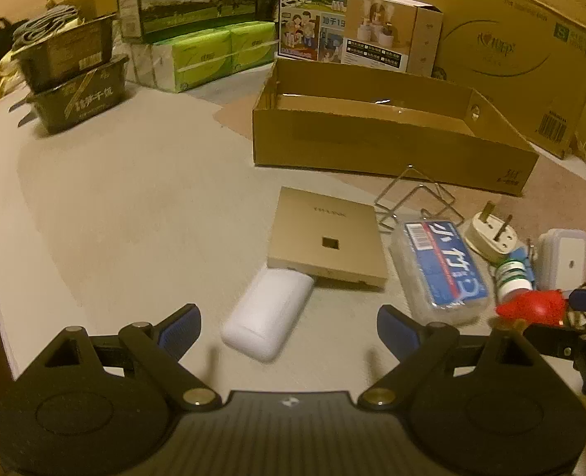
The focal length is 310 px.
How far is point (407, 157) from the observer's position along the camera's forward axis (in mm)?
295

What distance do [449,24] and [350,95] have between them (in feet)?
0.871

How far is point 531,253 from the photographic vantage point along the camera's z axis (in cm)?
25.0

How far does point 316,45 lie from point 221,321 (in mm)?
616

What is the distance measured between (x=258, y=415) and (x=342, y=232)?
18.9cm

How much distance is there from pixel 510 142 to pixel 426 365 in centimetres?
39.6

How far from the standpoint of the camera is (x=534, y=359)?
0.063 meters

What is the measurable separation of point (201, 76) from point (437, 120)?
41.5cm

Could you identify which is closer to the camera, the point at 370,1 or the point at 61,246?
the point at 61,246

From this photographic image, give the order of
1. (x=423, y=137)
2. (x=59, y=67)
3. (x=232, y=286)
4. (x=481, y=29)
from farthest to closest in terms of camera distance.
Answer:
(x=481, y=29), (x=59, y=67), (x=423, y=137), (x=232, y=286)

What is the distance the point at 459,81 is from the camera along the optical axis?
1.571 ft

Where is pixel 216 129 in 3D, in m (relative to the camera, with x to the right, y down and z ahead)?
(-0.100, -0.142, 0.377)

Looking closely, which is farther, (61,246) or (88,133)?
(88,133)

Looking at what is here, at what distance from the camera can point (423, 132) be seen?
27.1 centimetres

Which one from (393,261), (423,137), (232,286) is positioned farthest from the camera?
(423,137)

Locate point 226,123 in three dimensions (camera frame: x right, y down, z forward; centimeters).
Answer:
(-8.9, -15.5, 38.9)

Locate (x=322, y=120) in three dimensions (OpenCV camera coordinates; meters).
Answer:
(0.028, -0.110, 0.272)

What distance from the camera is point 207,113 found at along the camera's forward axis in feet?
1.349

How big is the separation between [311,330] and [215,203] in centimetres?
14.9

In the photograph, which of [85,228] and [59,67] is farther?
[59,67]

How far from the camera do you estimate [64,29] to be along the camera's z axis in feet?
2.127

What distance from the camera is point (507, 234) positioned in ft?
0.802

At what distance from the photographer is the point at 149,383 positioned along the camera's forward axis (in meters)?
0.066
